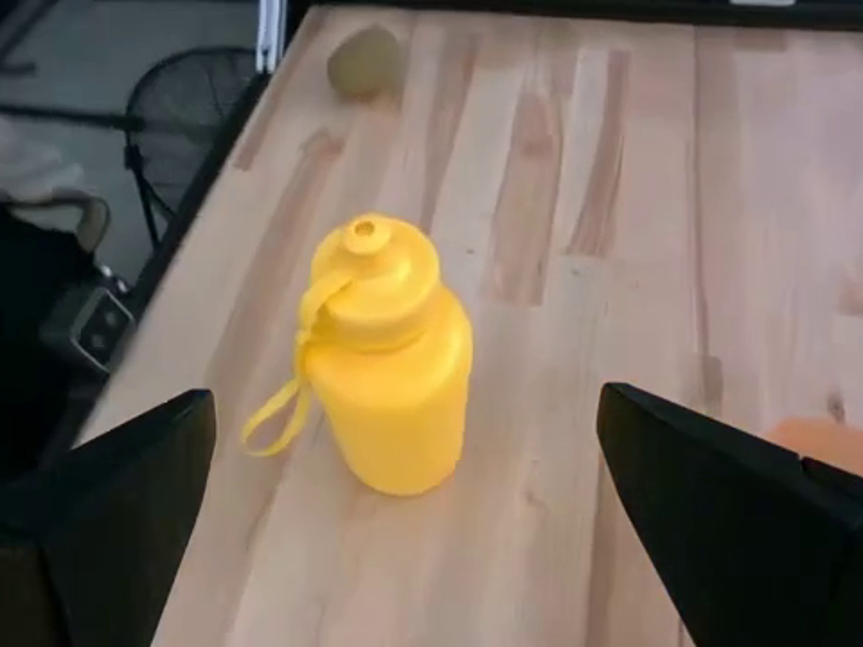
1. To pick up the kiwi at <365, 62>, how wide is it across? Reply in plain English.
Around 67 millimeters, I'd say.
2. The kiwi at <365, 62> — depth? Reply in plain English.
The camera is 498 millimeters from the kiwi at <365, 62>.
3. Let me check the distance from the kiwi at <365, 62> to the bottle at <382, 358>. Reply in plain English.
366 millimeters
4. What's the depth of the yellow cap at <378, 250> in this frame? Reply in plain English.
Somewhere near 189 millimeters.
